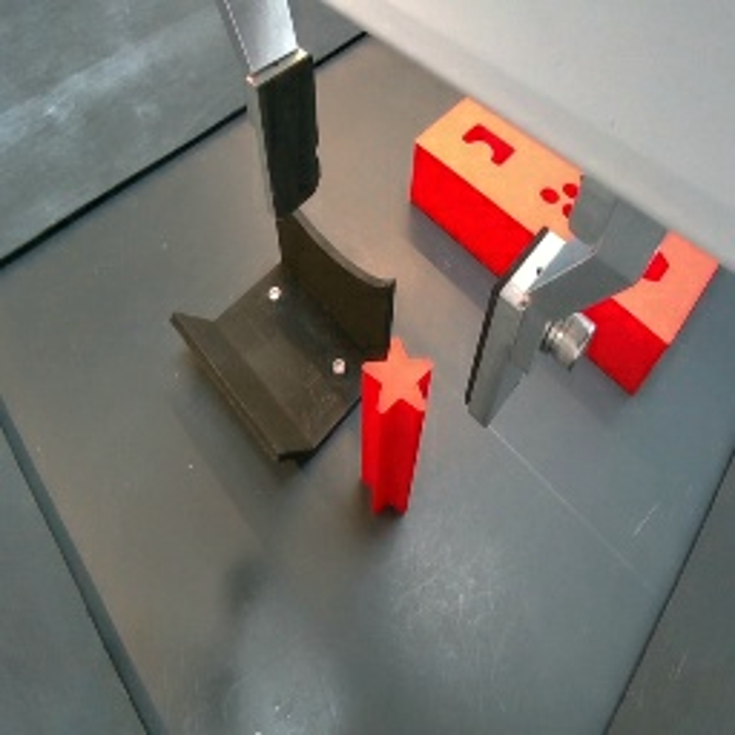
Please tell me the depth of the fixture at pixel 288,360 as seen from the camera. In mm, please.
I'd estimate 338 mm.
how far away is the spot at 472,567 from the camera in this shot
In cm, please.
About 28.1 cm.
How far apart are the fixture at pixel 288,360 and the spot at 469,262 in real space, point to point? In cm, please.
approx 17.2 cm
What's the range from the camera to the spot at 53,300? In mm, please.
Around 371 mm.
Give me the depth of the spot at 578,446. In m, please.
The spot at 578,446 sits about 0.317 m away.
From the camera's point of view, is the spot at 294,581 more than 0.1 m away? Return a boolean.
True
